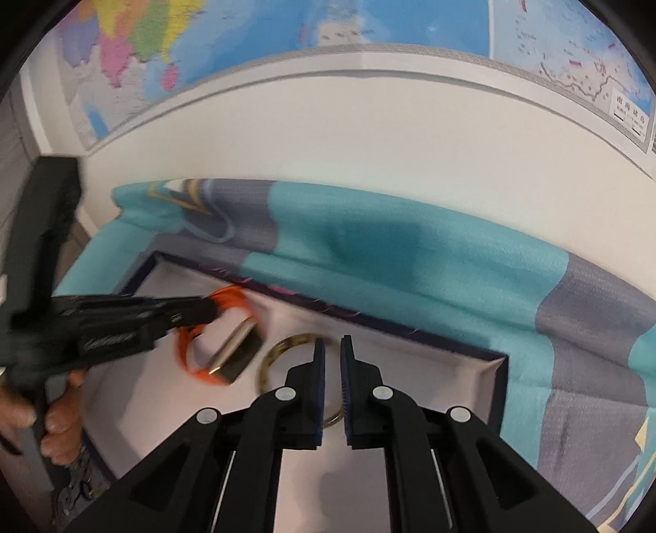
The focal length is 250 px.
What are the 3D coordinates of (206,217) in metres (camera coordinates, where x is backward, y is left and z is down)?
(-0.269, 0.148, -0.079)

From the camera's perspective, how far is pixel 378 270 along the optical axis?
0.678 ft

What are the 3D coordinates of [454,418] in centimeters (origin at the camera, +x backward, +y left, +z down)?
(-6.1, -3.8, 4.1)

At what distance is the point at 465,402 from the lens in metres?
0.122

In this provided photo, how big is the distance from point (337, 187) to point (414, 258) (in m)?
0.082

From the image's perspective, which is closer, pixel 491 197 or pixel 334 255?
pixel 491 197

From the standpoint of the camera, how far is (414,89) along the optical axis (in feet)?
0.370

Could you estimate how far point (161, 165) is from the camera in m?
0.263

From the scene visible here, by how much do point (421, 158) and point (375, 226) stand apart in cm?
6.2

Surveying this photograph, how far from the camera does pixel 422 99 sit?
0.380ft

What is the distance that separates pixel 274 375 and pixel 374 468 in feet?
0.272

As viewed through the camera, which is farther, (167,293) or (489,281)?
(167,293)

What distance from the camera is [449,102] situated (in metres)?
0.109

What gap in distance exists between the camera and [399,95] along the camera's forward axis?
0.120m

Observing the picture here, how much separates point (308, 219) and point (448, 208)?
0.112m

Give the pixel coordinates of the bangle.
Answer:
[287,342]

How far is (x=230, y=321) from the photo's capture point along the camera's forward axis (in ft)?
0.571

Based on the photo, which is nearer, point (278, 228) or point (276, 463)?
point (276, 463)
